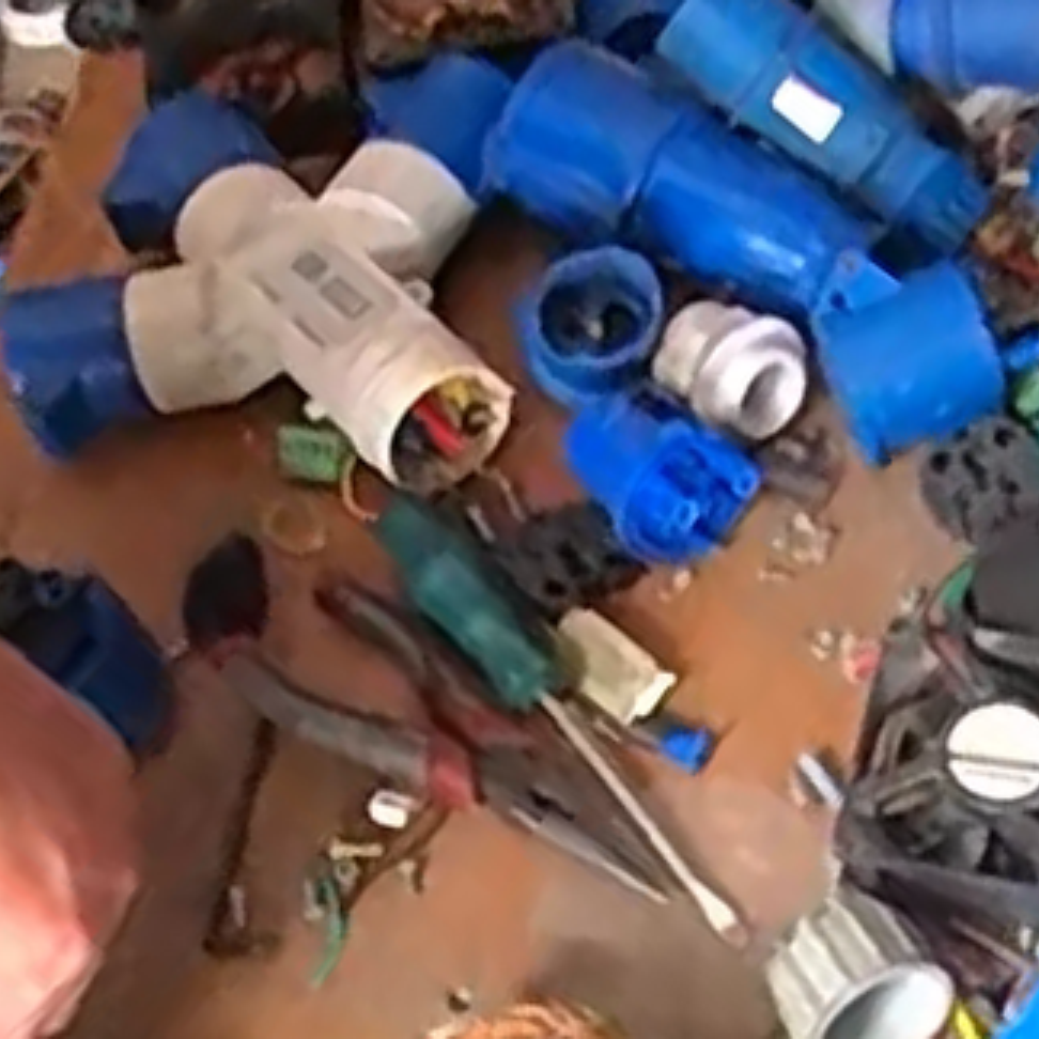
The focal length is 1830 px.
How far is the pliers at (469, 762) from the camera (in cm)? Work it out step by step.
Edges: (213, 648), (663, 875)
Physical size across the view ≈ 14.9 cm
Size in the image = √((663 - 213)² + (875 - 648)²) = 504 px
Depth = focal length · physical size / size in the image = 1830 · 14.9 / 504 = 54.1 cm
